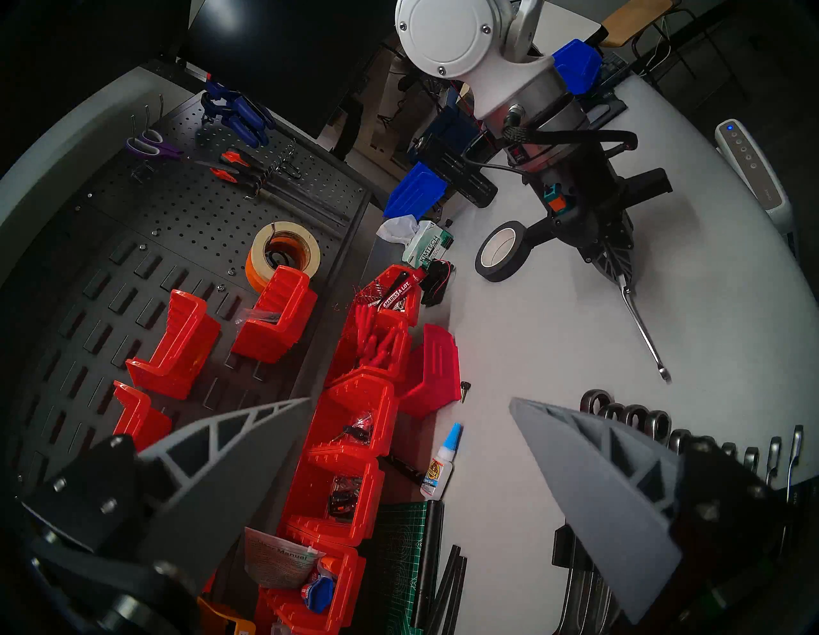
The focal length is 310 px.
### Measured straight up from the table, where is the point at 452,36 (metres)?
Approximately 0.296 metres

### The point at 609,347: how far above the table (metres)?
Approximately 0.000 metres

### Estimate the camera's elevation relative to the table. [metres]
Approximately 0.308 metres

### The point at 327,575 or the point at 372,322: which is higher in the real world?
The point at 372,322

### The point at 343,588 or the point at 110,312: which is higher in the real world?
The point at 110,312

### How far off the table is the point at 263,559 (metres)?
Approximately 0.182 metres

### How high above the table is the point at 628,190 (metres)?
Approximately 0.103 metres

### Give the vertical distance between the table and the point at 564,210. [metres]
Approximately 0.158 metres

